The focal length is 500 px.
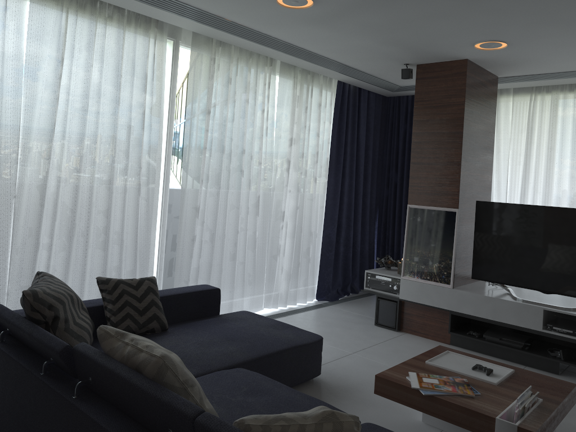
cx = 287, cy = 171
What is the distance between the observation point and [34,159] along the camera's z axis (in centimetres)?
341

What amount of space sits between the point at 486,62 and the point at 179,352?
3.60 meters

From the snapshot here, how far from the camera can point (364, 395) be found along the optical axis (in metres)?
3.22

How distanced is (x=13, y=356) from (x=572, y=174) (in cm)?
514

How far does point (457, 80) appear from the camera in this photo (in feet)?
14.8

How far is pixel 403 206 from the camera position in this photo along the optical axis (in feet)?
20.7

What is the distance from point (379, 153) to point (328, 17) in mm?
3252

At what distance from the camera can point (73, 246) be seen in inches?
142

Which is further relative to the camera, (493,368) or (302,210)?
(302,210)

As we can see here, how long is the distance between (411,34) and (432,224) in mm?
1747

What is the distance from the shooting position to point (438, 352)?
10.2 feet

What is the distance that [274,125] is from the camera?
5.37m

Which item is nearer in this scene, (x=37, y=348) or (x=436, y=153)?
(x=37, y=348)

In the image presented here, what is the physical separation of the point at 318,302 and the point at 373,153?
2055mm

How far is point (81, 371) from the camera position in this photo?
2.05m

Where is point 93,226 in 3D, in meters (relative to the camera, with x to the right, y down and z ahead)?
(-1.47, 0.41, 3.75)

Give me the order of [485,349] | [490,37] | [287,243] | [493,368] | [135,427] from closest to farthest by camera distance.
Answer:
[135,427]
[493,368]
[490,37]
[485,349]
[287,243]

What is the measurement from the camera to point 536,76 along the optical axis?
4.89m

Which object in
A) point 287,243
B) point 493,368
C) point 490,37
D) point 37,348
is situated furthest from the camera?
point 287,243

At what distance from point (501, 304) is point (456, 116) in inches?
65.1

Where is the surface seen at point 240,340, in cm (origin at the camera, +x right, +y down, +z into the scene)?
(-30, 107, 314)

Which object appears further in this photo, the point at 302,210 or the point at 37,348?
the point at 302,210

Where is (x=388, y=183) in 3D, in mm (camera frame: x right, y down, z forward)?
(1319, 150, 6526)
